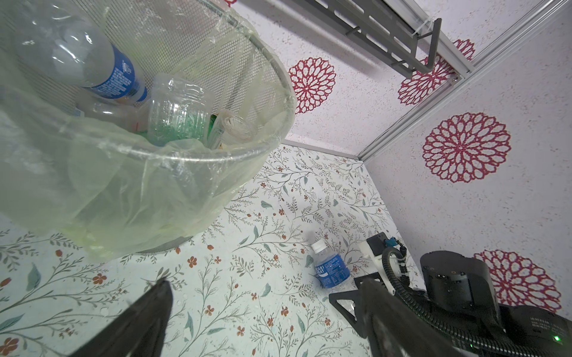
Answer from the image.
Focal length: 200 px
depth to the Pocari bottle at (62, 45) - 18.2 centimeters.
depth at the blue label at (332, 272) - 41.1 centimeters.
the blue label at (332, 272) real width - 6.1 centimeters.
